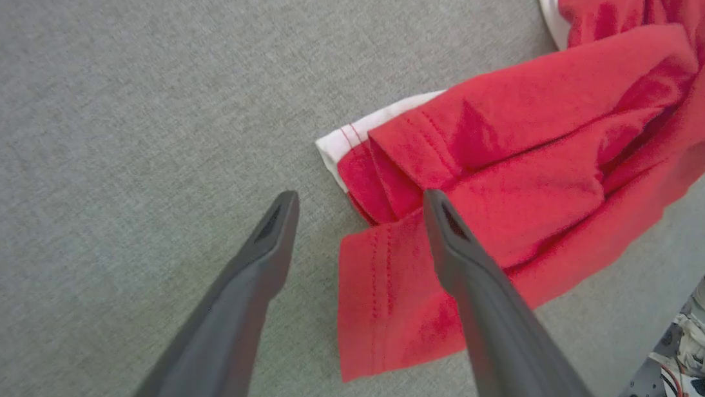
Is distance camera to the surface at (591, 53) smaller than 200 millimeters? yes
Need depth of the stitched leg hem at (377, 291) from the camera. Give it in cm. Depth: 13.1 centimeters.
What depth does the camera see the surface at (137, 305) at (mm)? Looks like 121 millimeters.
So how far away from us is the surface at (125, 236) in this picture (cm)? Looks like 12.0 centimeters.
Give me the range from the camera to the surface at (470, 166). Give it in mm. Estimated at 115 millimeters.
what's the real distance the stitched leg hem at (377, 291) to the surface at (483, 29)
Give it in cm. Just about 13.8 centimeters.
